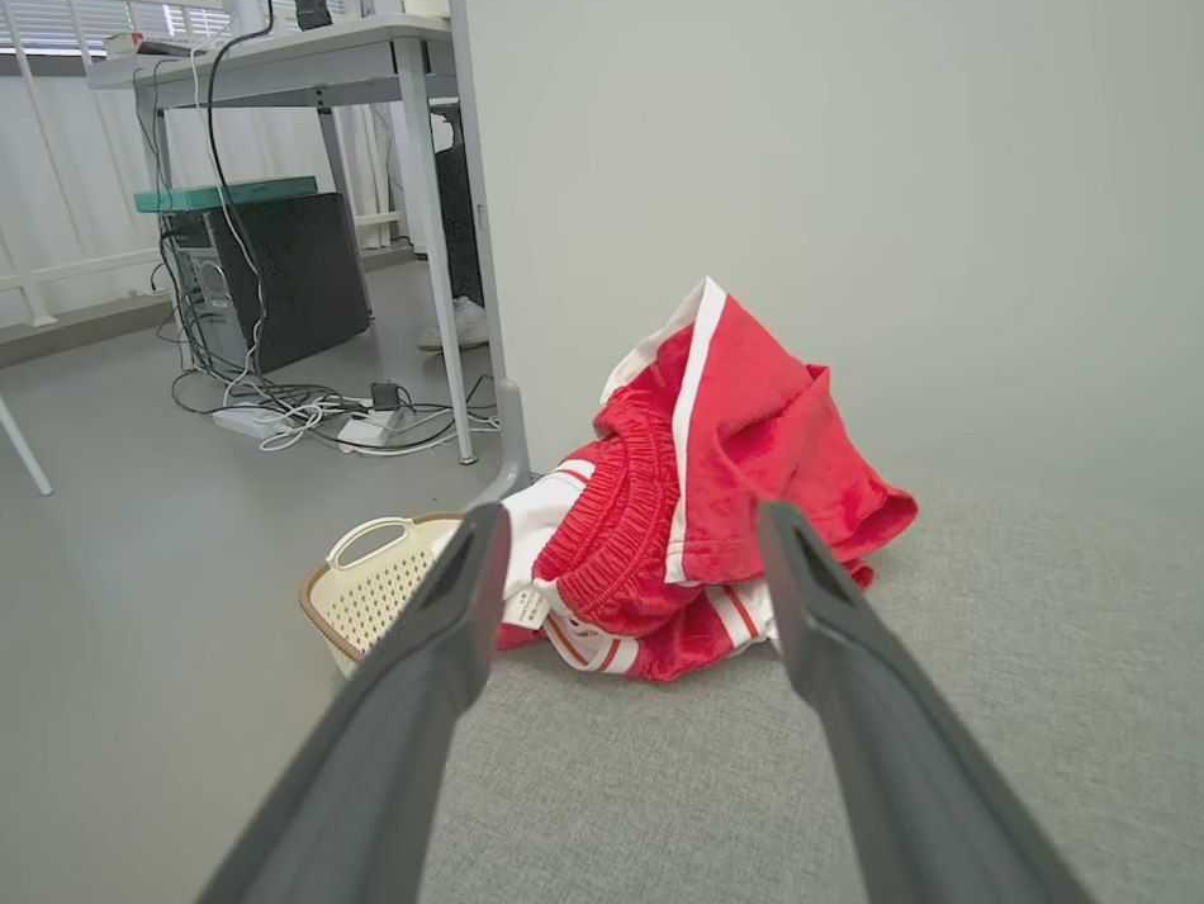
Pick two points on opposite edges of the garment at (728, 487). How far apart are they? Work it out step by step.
Actual size ≈ 18.6 cm
Edge pixels: (561, 655), (828, 388)
Size in the image = sqrt((828 - 561)^2 + (655 - 388)^2) = 378 px
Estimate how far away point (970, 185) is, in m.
0.63
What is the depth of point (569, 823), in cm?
22.2
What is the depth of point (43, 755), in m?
0.73
